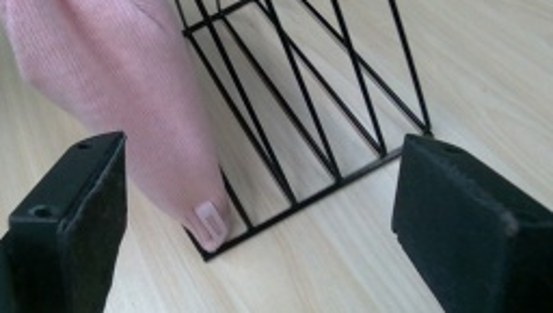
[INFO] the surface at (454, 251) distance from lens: 86 millimeters
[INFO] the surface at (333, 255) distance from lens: 279 millimeters
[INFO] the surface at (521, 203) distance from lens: 76 millimeters
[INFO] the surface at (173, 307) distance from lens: 277 millimeters
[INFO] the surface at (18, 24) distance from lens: 161 millimeters
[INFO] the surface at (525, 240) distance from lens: 72 millimeters
